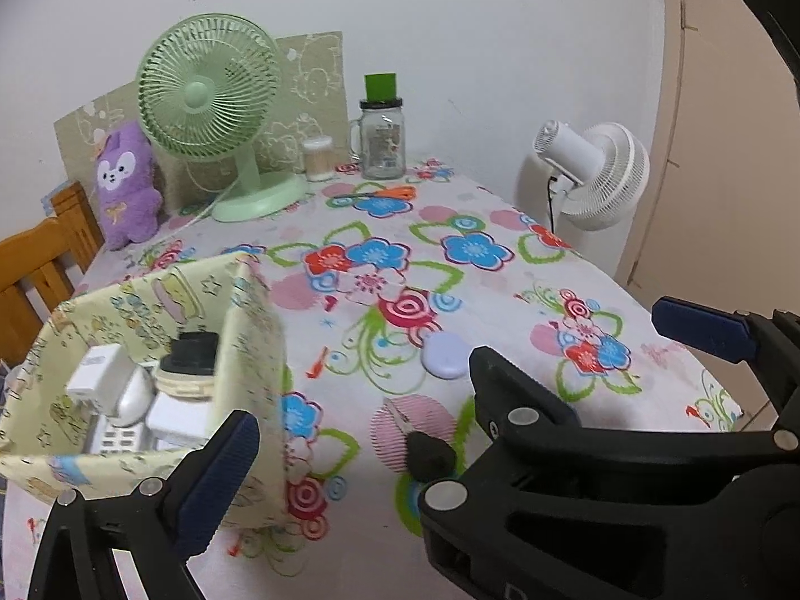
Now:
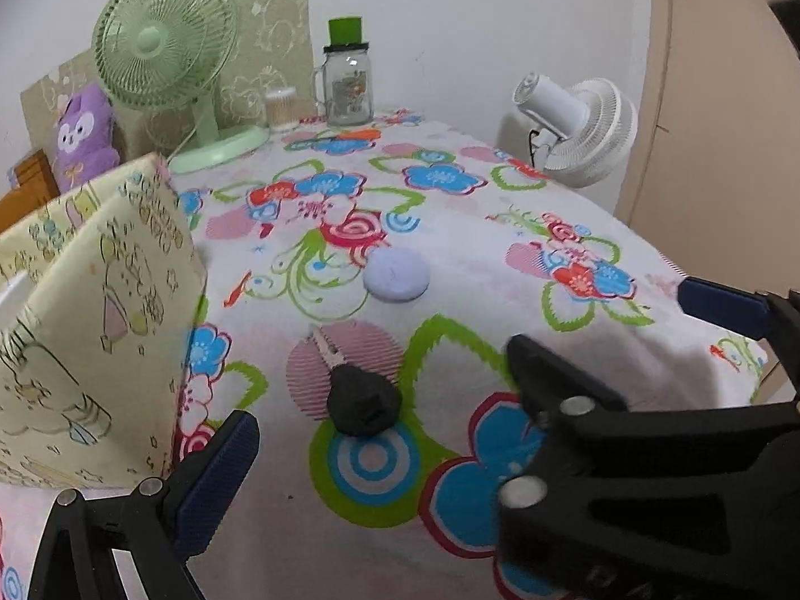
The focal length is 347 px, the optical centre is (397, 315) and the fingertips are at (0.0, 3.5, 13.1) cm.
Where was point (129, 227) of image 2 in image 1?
[250, 336]
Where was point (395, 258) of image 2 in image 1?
[446, 341]
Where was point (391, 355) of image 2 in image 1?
[447, 423]
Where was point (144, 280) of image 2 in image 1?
[262, 375]
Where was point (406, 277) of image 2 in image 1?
[455, 359]
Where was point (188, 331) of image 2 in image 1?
[281, 399]
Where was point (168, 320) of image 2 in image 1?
[275, 398]
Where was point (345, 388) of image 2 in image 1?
[417, 449]
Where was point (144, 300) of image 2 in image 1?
[264, 391]
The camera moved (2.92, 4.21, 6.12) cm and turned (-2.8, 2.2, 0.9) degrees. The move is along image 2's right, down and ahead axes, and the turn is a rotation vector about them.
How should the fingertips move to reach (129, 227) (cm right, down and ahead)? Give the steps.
Match in image 1: (250, 336)
Lens distortion: too large to triangulate
Depth by eye ≈ 11.4 cm
Right of the camera ≈ -11.7 cm
Down from the camera ≈ -3.8 cm
From the fingertips = (right, down, depth) - fingertips = (-11.7, -3.8, 11.4) - (0.0, 3.5, 13.1) = (-11.7, -7.3, -1.7) cm
If I closed now, would that point be between the fingertips? no
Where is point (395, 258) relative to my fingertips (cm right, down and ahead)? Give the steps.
Match in image 1: (446, 341)
Lens distortion: small
Without the rotation = (446, 341) rotated by (2.8, -2.2, -0.9) degrees = (433, 323)
Disparity in y = 323 - 258 = 65 px
Pixels from centre = 323 - 315 = 8 px
Depth = (focal length · move down - pixels from centre · move ahead) / disparity = (347 · 4.21 - 8 · 6.12) / 65 = (1460.87 - 48.96) / 65 = 1411.91 / 65 = 21.7 cm
Right of the camera = (x - centre x) · depth / focal length = (395 - 397) · 21.7 / 347 = -0.1 cm
Down from the camera = (y - centre y) · depth / focal length = (258 - 315) · 21.7 / 347 = -3.6 cm
From the fingertips = (right, down, depth) - fingertips = (-0.1, -3.6, 21.7) - (0.0, 3.5, 13.1) = (-0.1, -7.1, 8.6) cm
If I closed now, would that point be between the fingertips? no
